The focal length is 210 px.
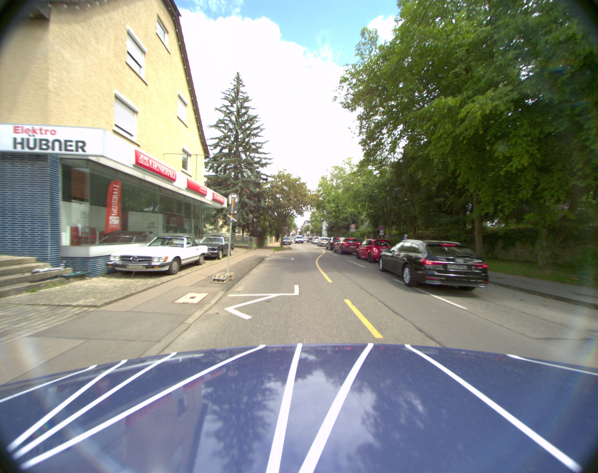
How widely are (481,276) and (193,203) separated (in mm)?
14918

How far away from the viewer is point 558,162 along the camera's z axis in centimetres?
953

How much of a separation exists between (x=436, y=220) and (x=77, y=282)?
18916 millimetres

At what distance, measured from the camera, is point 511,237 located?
13210 millimetres

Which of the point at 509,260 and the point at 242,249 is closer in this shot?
the point at 509,260

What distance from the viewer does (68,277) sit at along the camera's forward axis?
5.87m

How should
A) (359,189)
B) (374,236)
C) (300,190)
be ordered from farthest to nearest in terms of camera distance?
1. (374,236)
2. (359,189)
3. (300,190)

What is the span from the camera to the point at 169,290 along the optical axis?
5984mm

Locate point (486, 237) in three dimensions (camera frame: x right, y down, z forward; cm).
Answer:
(1311, -10, 1474)

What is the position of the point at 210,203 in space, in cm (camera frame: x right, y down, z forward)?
(-642, -253, 1504)

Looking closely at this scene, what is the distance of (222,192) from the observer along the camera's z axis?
21.2 meters

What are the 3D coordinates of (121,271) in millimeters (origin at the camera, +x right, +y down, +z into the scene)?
(-5250, 963, 6181)

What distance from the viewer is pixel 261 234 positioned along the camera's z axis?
26582 mm

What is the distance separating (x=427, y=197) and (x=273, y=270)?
13.8 meters

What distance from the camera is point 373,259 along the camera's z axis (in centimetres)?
1239

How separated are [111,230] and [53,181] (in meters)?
1.83

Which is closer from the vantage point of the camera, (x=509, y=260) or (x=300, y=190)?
(x=509, y=260)

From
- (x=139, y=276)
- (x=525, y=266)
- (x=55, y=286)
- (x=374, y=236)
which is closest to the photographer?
(x=55, y=286)

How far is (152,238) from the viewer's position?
956 cm

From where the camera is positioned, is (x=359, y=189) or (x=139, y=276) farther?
(x=359, y=189)

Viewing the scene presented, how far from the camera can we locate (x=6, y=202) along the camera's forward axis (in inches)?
220

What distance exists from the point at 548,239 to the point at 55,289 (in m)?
18.5

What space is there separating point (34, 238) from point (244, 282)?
576cm
